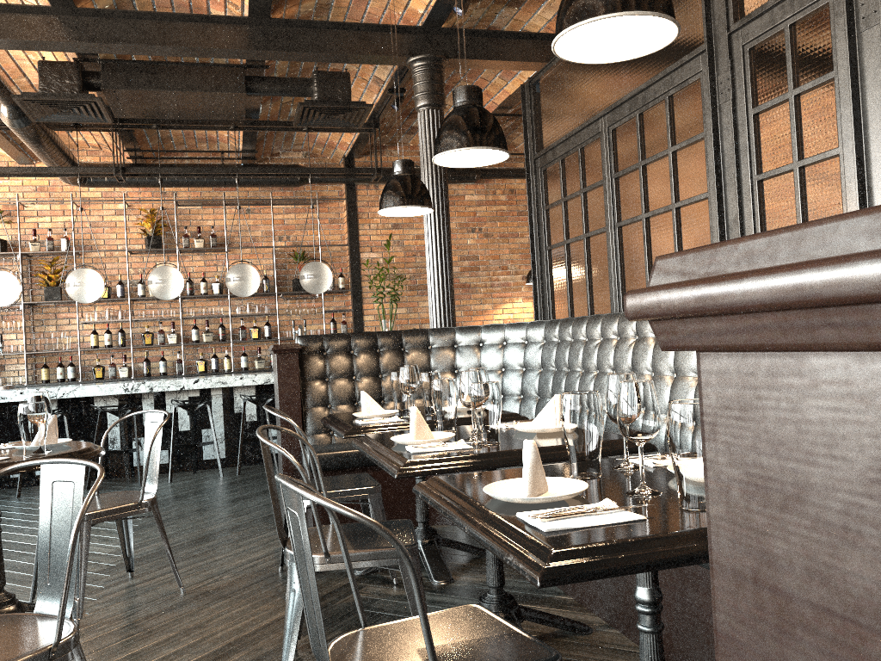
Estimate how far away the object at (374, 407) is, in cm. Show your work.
Edges: (360, 391), (397, 412)
Real size ≈ 21.6 cm
Size in the image = √((397 - 360)² + (412 - 391)²) = 43 px
Focal length ≈ 760 px
Depth = focal length · real size / size in the image = 760 · 21.6 / 43 = 381.8 cm
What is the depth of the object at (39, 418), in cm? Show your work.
Edges: (46, 396), (39, 445)
Real size ≈ 20.3 cm
Size in the image = √((46 - 39)² + (445 - 396)²) = 49 px
Depth = focal length · real size / size in the image = 760 · 20.3 / 49 = 314.9 cm
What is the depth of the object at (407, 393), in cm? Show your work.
Edges: (407, 365), (407, 414)
Real size ≈ 23.8 cm
Size in the image = 414 - 365 = 49 px
Depth = focal length · real size / size in the image = 760 · 23.8 / 49 = 369.1 cm
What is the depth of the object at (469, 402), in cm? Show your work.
Edges: (468, 369), (477, 441)
Real size ≈ 25.8 cm
Size in the image = √((477 - 468)² + (441 - 369)²) = 73 px
Depth = focal length · real size / size in the image = 760 · 25.8 / 73 = 268.6 cm
